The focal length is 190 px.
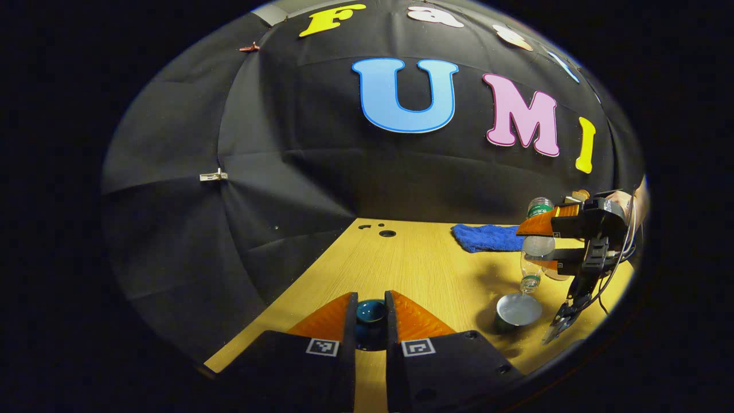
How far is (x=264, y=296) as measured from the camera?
1.835ft

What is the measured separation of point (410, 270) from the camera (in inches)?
14.66

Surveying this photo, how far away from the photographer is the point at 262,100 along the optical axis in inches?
18.88

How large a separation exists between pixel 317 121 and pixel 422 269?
0.584 meters

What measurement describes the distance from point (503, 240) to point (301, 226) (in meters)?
0.706

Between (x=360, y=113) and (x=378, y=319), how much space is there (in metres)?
0.573

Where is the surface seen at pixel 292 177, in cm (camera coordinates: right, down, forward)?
(-27.5, -13.1, 61.7)

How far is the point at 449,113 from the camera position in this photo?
43.6 centimetres

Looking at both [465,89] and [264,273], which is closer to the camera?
[465,89]

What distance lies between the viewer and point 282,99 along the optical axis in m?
0.496

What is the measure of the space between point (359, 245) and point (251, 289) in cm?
47.5

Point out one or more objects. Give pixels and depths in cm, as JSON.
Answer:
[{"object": "table", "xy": [413, 269], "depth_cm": 37.7}, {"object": "teacup lid", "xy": [371, 313], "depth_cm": 11.6}]

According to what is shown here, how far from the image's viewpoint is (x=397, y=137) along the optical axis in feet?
1.675

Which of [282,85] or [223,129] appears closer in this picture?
[223,129]

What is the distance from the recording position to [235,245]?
19.52 inches

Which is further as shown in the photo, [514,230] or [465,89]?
[514,230]

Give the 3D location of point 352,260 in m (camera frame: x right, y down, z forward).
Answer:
(-0.035, 0.141, 0.420)

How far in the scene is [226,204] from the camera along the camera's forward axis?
468 mm
